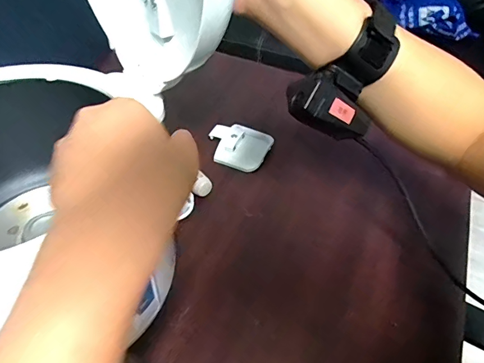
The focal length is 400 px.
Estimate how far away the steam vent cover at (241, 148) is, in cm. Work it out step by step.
Opposite edges: (208, 134), (266, 154)
Actual size ≈ 8.0 cm
Size in pixels = √((266 − 208)² + (154 − 134)²) = 61 px
Distance = focal length × actual size ÷ size in pixels = 400 × 8.0 ÷ 61 = 52.5 cm
